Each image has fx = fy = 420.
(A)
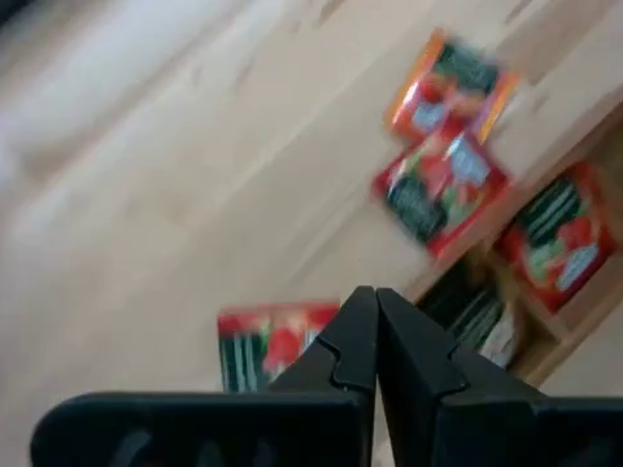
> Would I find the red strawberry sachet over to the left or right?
right
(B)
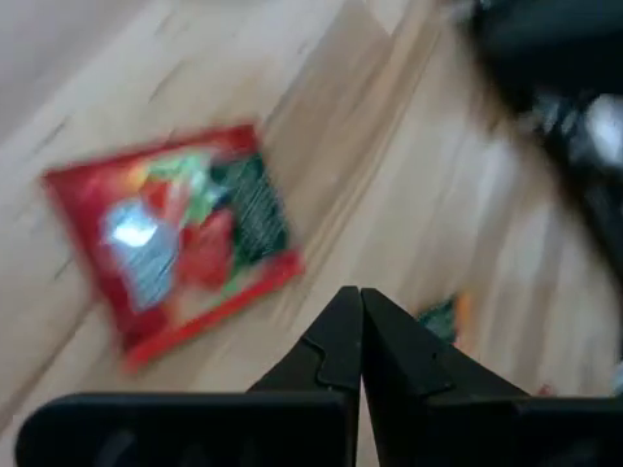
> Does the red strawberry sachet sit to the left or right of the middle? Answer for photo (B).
left
